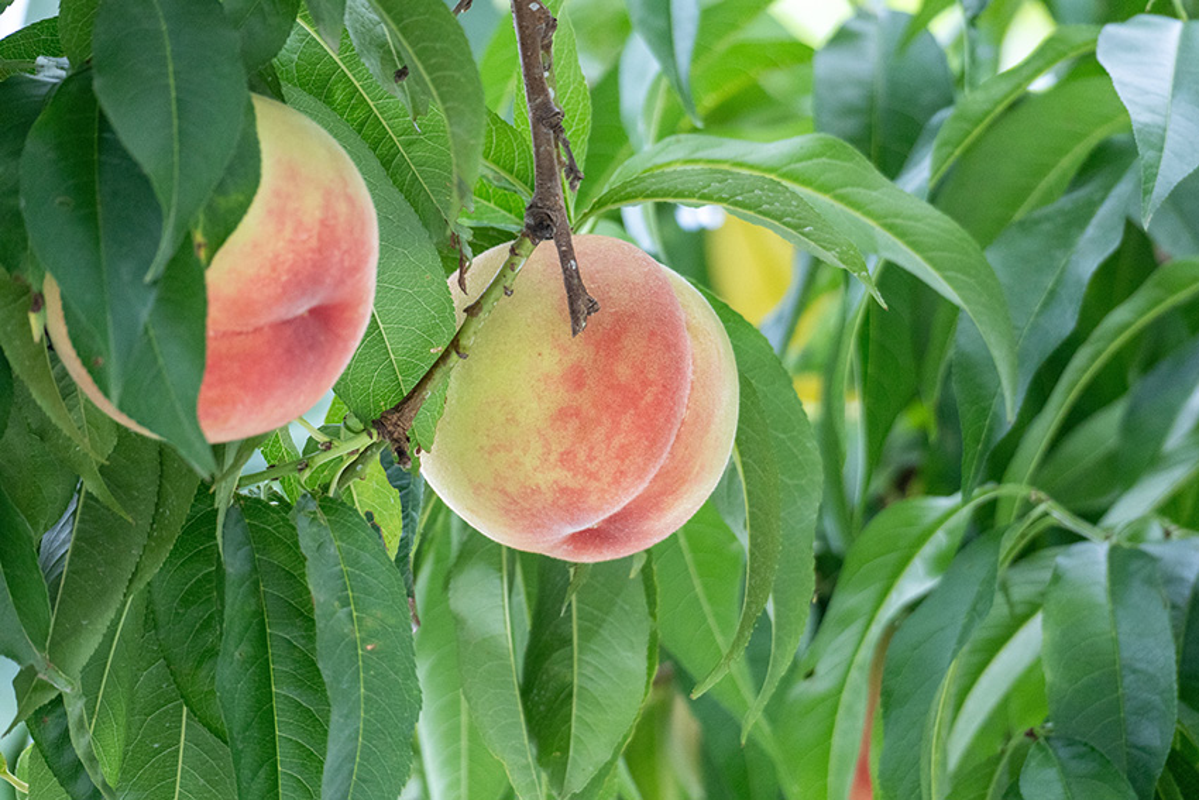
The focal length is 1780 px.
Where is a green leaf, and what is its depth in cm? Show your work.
Position in the image: (770, 502)
Edge pixels: (749, 325), (753, 723)
Span in pixels = sqrt((753 - 749)^2 + (723 - 325)^2) = 398 px
True span: about 10.9 cm
Depth = focal length * true span / span in pixels = 1780 * 10.9 / 398 = 48.7 cm
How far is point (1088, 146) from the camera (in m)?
0.652
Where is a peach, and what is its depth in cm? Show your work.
Position in the image: (277, 287)
Edge pixels: (203, 431), (344, 151)
Span in pixels = sqrt((344 - 203)^2 + (431 - 151)^2) = 313 px
True span: about 6.1 cm
Depth = focal length * true span / span in pixels = 1780 * 6.1 / 313 = 34.7 cm
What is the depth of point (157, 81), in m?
0.320
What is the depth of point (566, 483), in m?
0.408
